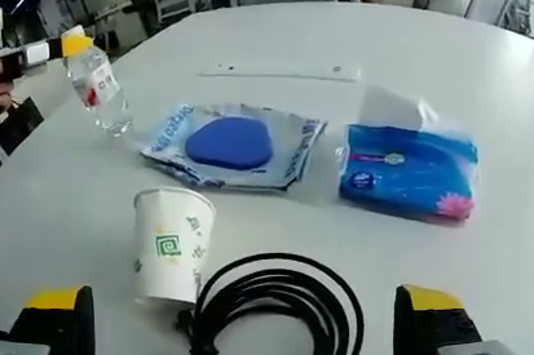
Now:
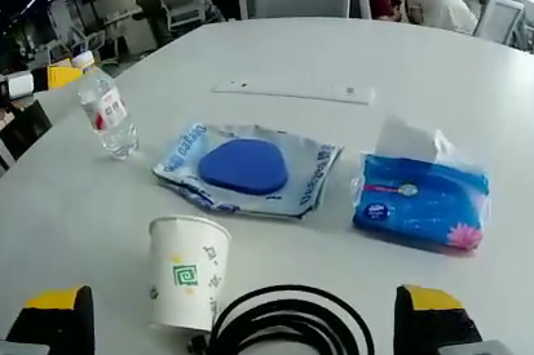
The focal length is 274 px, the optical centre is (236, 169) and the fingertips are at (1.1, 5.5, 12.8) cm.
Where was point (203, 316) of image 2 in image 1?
[187, 287]
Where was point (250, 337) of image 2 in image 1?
[236, 310]
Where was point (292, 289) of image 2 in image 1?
[278, 258]
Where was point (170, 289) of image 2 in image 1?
[152, 260]
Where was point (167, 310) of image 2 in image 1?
[150, 281]
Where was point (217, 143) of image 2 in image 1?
[204, 123]
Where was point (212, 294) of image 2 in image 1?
[196, 266]
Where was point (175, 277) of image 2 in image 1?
[158, 248]
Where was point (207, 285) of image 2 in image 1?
[191, 256]
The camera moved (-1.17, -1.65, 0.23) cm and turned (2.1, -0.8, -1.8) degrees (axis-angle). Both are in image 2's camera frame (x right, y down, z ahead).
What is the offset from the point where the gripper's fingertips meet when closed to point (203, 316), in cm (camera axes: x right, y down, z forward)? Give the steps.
Match in image 1: (187, 287)
Lens distortion: too large to triangulate
Depth by eye ~ 17.4 cm
Right of the camera ~ -2.3 cm
Down from the camera ~ 10.6 cm
Offset = (right, down, depth) - fingertips = (-2.3, 10.6, 17.4) - (1.1, 5.5, 12.8) = (-3.4, 5.1, 4.6) cm
Between the fingers? no
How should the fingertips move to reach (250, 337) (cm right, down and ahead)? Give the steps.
Match in image 1: (236, 310)
Lens distortion: too large to triangulate
Depth by eye ~ 18.8 cm
Right of the camera ~ 1.1 cm
Down from the camera ~ 13.4 cm
Offset = (right, down, depth) - fingertips = (1.1, 13.4, 18.8) - (1.1, 5.5, 12.8) = (0.0, 7.9, 6.0) cm
Between the fingers? no
